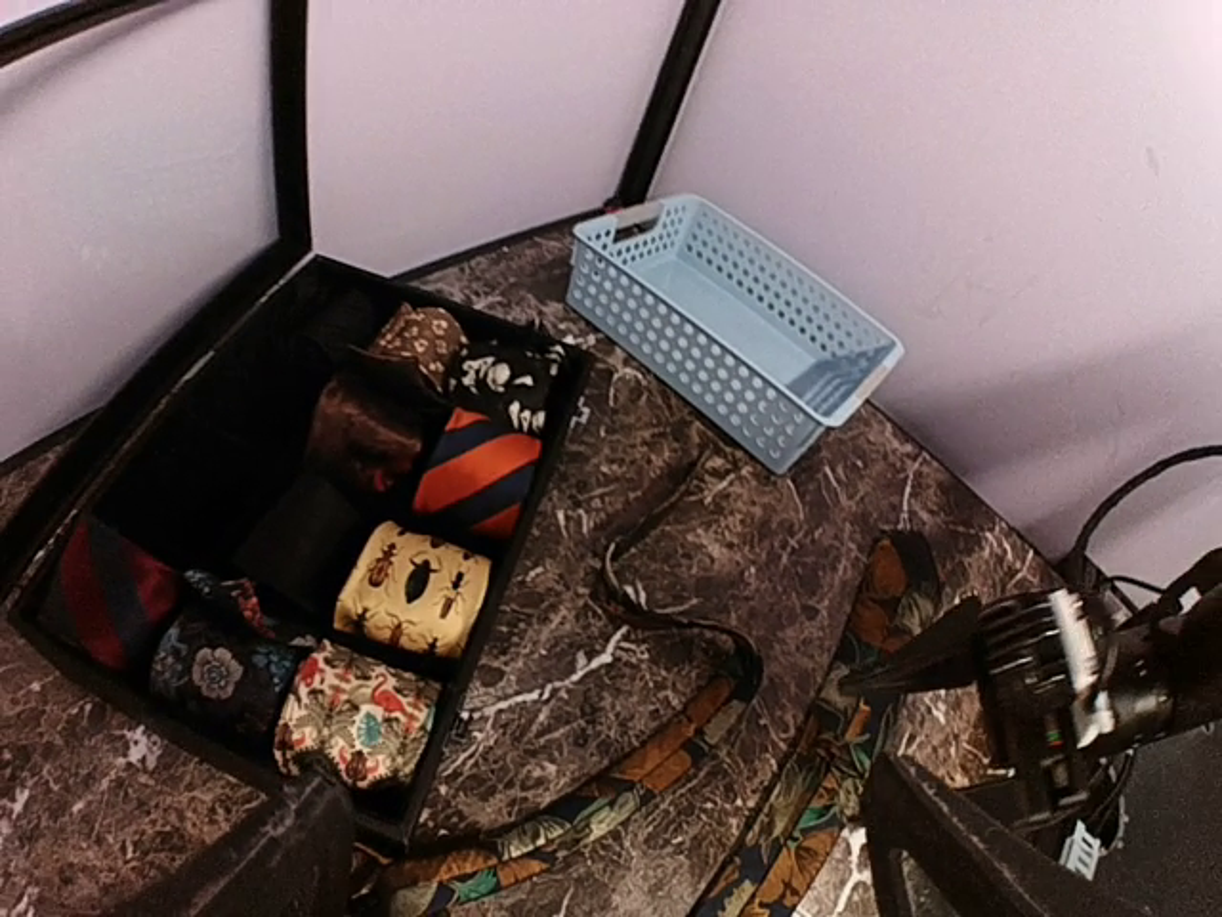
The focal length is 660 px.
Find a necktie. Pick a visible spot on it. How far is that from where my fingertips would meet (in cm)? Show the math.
Where the fingertips would meet: at (610, 808), depth ~ 9.2 cm
Necktie: at (472, 491), depth ~ 38.1 cm
Forward = object depth - fingertip depth = 38.1 - 9.2 = 28.9 cm
Right of the fingertips ~ -7.4 cm
Down from the fingertips ~ -3.6 cm
Distance = sqrt(forward**2 + right**2 + down**2) = sqrt(28.9**2 + (-7.4)**2 + (-3.6)**2) = 30.0 cm
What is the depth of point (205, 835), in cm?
27.1
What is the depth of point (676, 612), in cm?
44.8
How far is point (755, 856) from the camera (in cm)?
34.2
